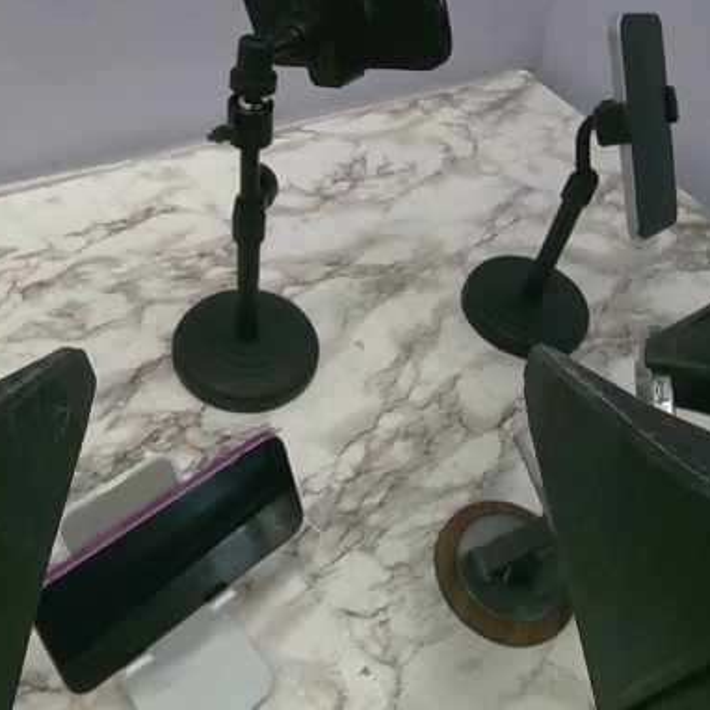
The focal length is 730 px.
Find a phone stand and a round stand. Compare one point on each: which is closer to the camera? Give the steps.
Phone stand: pixel (205, 664), depth ≈ 40.2 cm
Round stand: pixel (236, 376), depth ≈ 53.1 cm
Comparison: 40.2 < 53.1
Closer to the camera: phone stand
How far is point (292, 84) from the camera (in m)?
0.778
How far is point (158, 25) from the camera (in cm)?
64.9
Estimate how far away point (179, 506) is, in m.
0.362
